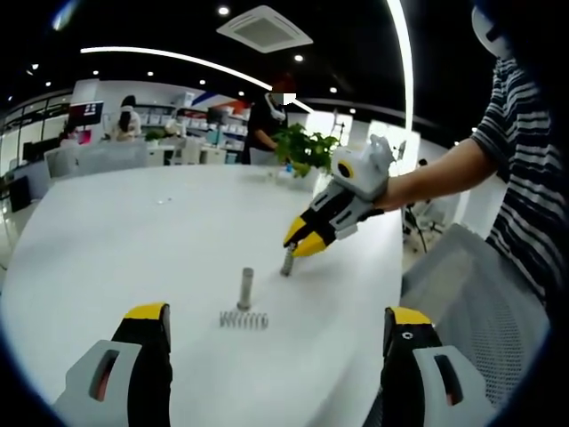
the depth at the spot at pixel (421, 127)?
It's roughly 3.43 meters from the lens.

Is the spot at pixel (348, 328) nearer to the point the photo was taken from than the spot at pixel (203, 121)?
yes

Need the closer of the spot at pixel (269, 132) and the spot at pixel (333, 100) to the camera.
The spot at pixel (269, 132) sits closer.

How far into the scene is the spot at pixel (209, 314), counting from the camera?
Maybe 0.19 meters.

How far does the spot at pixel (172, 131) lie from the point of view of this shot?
About 3.16 meters from the camera.

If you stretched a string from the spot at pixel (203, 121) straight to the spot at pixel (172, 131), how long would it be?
My estimate is 1.50 meters.

